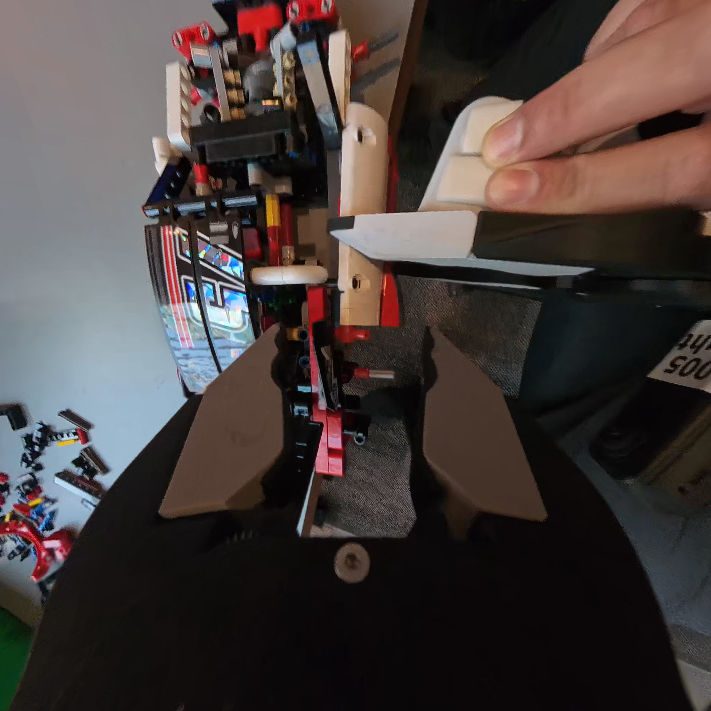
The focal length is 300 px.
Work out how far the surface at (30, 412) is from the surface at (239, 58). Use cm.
around 35.4 cm
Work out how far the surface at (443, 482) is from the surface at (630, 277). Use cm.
around 9.6 cm
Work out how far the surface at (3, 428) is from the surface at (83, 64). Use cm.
around 33.5 cm
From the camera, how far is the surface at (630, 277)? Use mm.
around 100 mm
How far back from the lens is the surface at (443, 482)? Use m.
around 0.067 m
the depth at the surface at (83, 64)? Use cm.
around 19.8 cm
